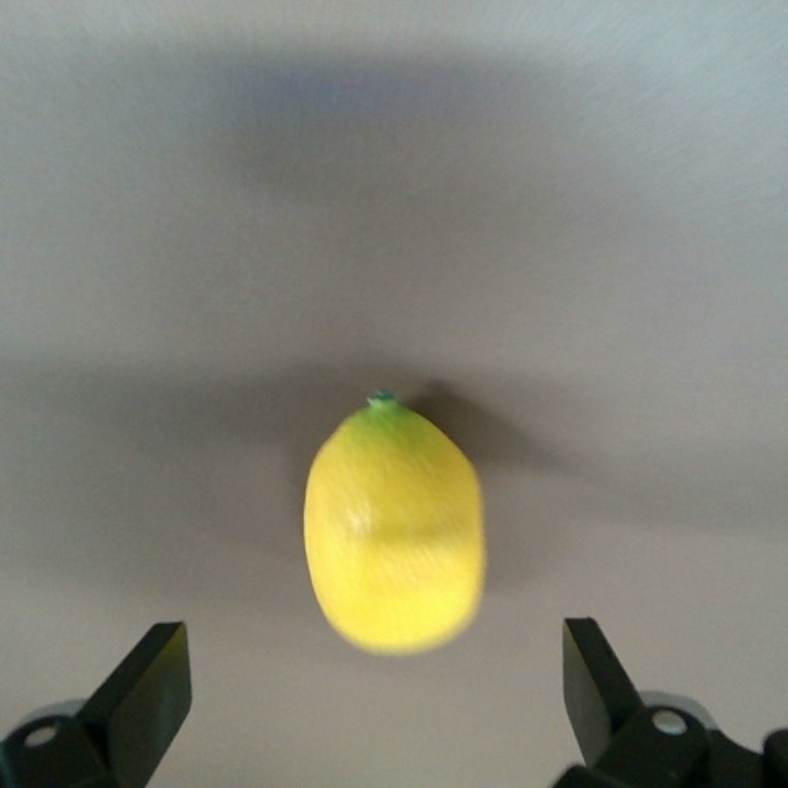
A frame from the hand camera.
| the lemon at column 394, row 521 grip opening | 57 millimetres |
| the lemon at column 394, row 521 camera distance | 190 millimetres |
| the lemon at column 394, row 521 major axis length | 89 millimetres |
